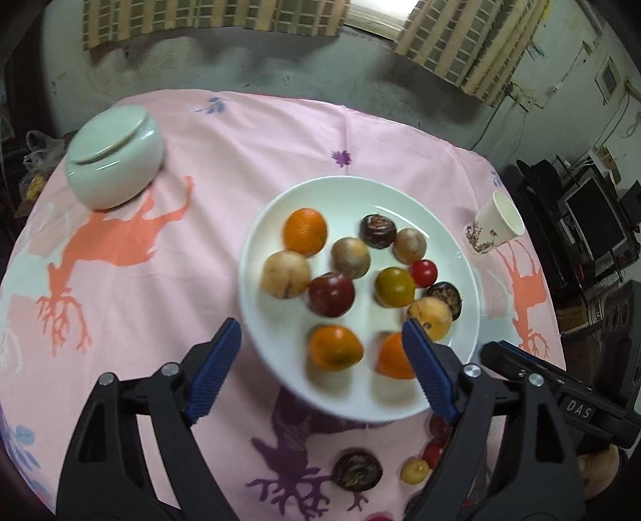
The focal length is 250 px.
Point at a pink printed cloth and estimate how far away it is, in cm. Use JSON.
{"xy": [160, 289], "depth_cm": 19.1}
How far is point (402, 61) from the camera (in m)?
0.638
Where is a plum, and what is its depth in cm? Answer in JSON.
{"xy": [331, 295], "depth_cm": 19.6}
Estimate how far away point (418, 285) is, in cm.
24.9
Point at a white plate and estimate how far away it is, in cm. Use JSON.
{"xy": [349, 192], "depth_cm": 28.1}
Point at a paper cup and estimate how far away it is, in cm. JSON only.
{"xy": [495, 225], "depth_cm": 26.5}
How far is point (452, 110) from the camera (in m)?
0.793
